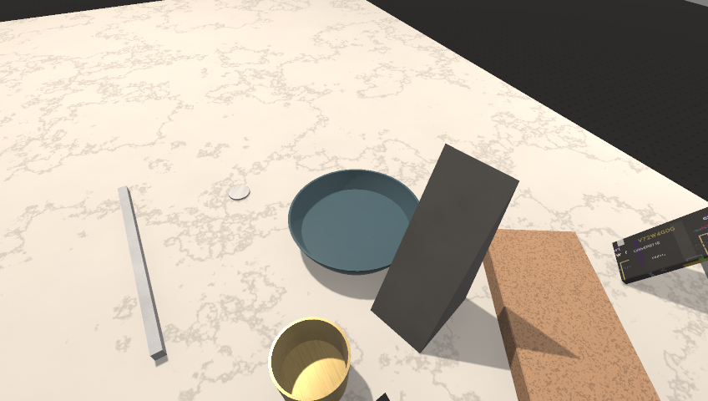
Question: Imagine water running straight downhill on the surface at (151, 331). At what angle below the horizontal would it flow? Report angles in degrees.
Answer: 0

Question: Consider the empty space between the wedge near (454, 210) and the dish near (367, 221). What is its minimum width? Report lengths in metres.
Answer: 0.003

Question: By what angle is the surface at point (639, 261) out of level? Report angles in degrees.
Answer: 57

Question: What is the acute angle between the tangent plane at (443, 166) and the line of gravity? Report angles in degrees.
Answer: 25

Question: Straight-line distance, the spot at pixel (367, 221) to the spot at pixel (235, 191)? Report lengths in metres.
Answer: 0.146

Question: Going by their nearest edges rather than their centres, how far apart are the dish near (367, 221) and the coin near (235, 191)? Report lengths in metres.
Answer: 0.065

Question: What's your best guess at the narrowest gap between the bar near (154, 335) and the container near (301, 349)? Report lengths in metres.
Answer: 0.085

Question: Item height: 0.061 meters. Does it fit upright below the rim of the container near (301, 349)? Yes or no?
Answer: No

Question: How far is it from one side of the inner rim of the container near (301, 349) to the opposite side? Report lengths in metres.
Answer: 0.048

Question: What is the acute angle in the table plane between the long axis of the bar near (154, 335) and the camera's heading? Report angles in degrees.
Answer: 31

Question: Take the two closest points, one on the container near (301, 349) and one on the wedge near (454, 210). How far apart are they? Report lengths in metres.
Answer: 0.041

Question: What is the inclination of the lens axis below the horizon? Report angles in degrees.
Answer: 46

